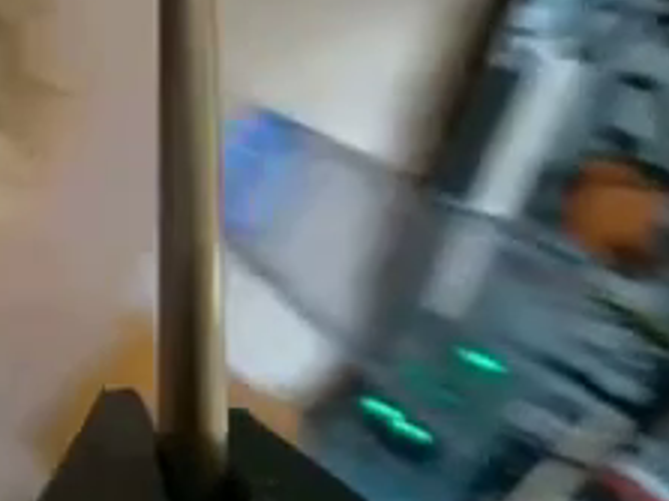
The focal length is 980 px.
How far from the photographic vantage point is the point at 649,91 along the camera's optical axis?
0.537 m

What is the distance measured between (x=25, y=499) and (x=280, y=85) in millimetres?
223

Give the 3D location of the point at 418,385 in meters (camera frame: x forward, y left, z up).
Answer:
(0.368, -0.028, -0.049)

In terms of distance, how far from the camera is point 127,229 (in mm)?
263

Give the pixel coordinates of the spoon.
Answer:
(178,118)

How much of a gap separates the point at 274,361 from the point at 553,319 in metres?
0.271

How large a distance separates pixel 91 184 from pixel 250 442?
0.583 feet

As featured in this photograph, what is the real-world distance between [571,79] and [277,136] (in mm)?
217

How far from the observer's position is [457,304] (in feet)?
1.177

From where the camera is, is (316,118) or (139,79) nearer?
(139,79)

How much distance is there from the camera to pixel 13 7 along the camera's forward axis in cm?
20.4

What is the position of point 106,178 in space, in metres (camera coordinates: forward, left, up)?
(0.258, 0.061, 0.020)

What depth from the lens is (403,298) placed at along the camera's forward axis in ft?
1.185

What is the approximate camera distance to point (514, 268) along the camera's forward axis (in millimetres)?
361

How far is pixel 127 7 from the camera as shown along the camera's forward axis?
0.226 m

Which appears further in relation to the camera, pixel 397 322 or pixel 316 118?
pixel 316 118

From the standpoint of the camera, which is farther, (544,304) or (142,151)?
(544,304)

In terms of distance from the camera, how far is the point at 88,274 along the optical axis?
264 millimetres
